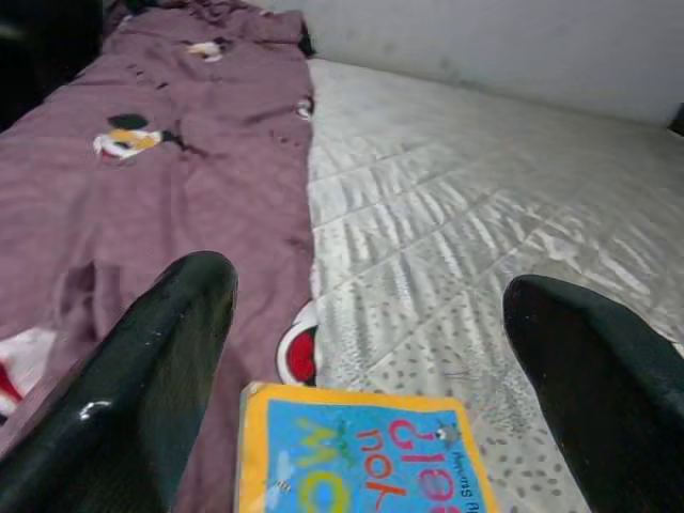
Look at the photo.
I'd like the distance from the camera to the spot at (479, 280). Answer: The camera is 53.9 centimetres from the spot at (479, 280).
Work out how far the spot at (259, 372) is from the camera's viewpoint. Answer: Around 34.1 centimetres.
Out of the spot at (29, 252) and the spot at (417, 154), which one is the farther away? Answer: The farther one is the spot at (417, 154).
